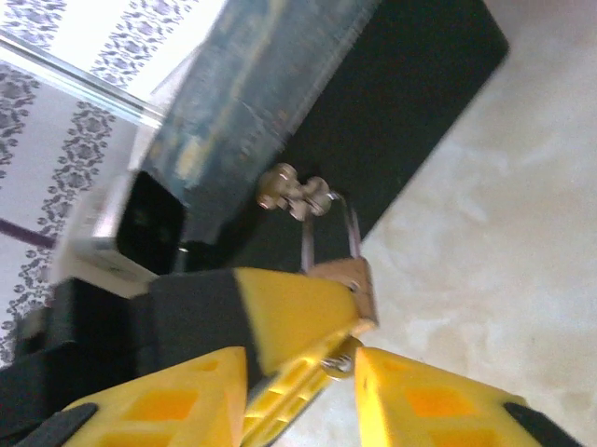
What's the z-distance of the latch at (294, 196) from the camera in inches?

6.5 inches

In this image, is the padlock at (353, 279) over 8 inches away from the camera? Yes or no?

no

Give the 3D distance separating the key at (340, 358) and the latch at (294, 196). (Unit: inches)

2.9 inches

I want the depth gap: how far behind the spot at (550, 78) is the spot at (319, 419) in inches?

1.6 inches

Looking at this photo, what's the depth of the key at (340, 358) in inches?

4.9 inches

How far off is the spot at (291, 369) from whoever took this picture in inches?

4.1 inches

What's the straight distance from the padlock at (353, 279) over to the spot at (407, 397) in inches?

2.4 inches

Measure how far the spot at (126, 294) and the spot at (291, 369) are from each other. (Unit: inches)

3.8 inches

